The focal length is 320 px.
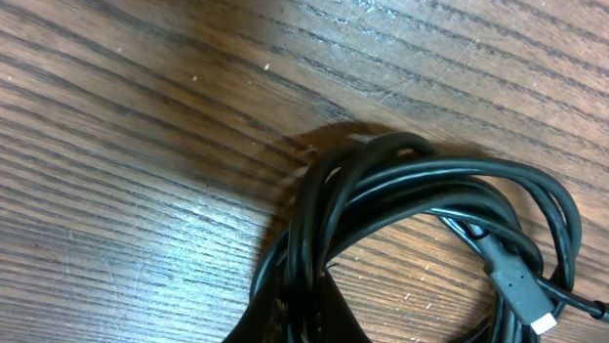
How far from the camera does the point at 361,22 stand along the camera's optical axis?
8.6cm

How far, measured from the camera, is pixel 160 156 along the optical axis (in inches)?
3.64

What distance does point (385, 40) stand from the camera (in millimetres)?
88

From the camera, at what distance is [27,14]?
75 millimetres

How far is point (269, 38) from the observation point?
3.31 inches

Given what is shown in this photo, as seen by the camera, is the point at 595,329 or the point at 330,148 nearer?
the point at 330,148

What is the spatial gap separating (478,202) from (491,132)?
2.4cm

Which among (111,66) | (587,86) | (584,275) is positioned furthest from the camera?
(584,275)

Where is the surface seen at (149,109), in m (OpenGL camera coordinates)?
(-0.042, 0.017, -0.087)

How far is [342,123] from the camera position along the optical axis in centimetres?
9.6

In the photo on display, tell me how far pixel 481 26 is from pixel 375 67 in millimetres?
33

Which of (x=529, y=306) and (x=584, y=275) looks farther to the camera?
(x=584, y=275)

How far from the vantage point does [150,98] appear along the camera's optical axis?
8.6 cm

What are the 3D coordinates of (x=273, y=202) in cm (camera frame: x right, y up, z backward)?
(-1.0, -1.0, -10.3)

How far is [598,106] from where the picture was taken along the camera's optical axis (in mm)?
107

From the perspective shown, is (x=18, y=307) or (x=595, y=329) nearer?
(x=18, y=307)

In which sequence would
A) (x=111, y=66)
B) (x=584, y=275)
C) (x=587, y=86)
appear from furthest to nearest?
(x=584, y=275) → (x=587, y=86) → (x=111, y=66)

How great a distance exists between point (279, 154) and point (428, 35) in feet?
0.18

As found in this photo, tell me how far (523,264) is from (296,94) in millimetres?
99

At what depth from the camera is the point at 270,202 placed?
0.10 meters

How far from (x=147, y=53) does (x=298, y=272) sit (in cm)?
7.0

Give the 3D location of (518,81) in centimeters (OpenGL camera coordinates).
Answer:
(6.8, 2.8, -9.9)

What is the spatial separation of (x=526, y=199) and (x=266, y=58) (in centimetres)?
10.7
